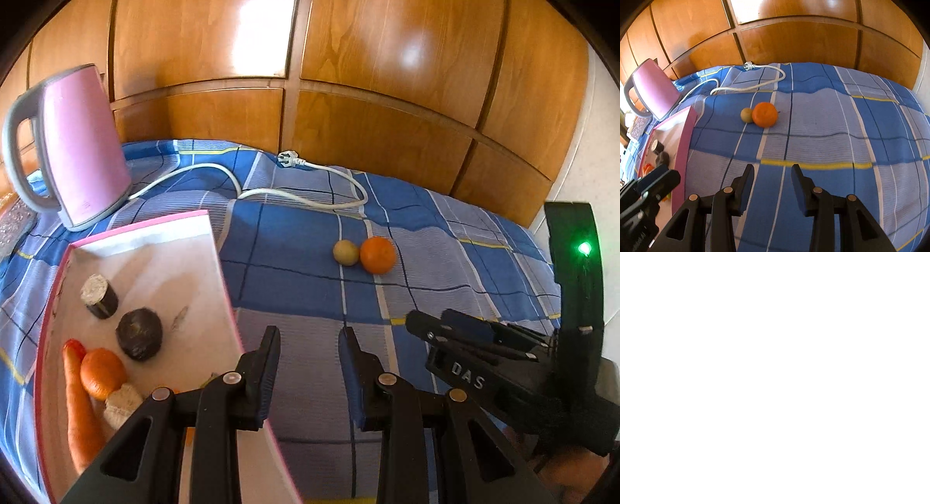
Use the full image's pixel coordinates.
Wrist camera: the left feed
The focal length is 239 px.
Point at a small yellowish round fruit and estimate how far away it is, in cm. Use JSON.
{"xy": [346, 252], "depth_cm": 24.5}
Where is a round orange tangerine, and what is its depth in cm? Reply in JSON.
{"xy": [378, 255], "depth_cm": 23.3}
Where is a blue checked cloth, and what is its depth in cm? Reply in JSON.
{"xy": [294, 248], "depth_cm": 25.7}
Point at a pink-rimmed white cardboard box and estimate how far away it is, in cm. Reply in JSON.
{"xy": [194, 271], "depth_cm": 21.0}
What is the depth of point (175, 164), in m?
0.369
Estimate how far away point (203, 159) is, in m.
0.375
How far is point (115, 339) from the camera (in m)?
0.147
